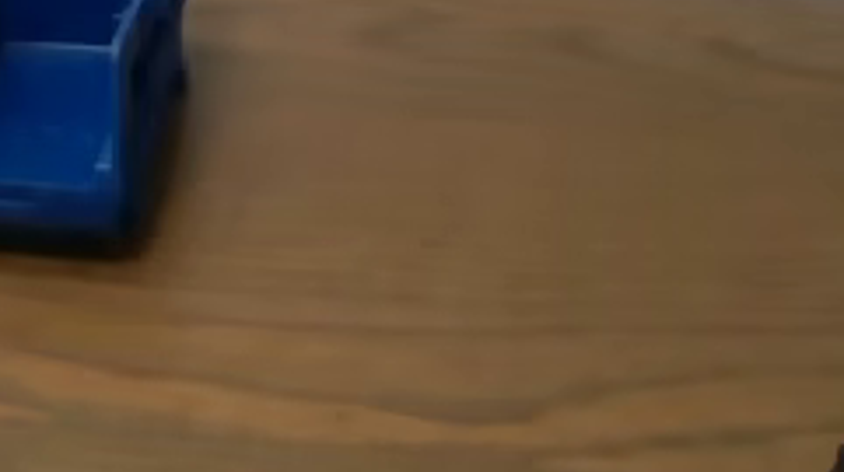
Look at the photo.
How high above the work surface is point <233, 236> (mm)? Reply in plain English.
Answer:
It's 0 mm up.
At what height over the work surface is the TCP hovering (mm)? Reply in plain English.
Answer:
The tips are 169 mm up.
